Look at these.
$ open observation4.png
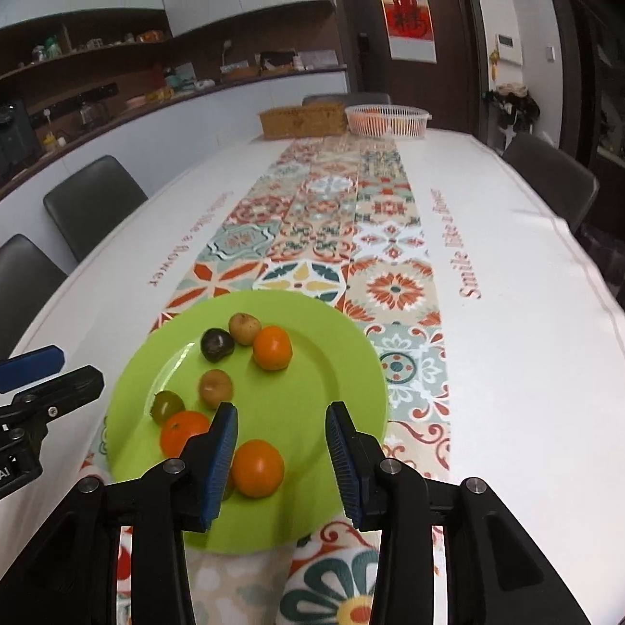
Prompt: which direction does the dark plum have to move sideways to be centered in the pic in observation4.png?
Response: Right

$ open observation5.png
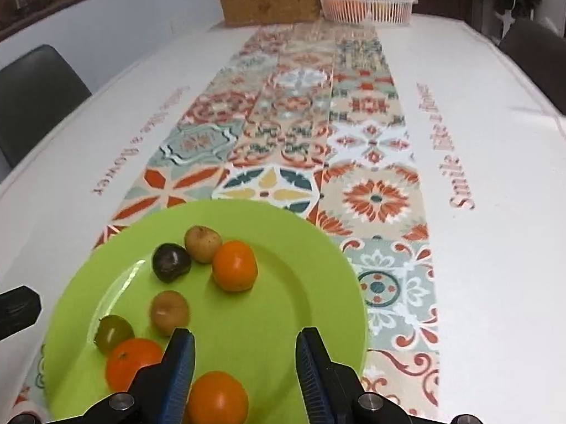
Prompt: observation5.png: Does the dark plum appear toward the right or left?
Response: Left

